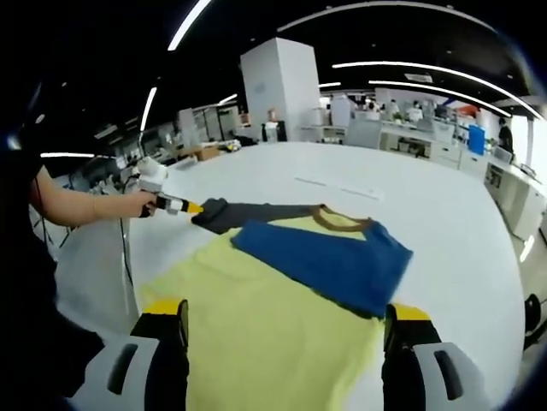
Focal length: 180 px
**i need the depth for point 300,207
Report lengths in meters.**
0.431

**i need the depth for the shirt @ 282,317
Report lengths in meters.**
0.210

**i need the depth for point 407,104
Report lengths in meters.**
4.010

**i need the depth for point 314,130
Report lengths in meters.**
2.912

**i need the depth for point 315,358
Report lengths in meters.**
0.156

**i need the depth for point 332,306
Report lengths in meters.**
0.212

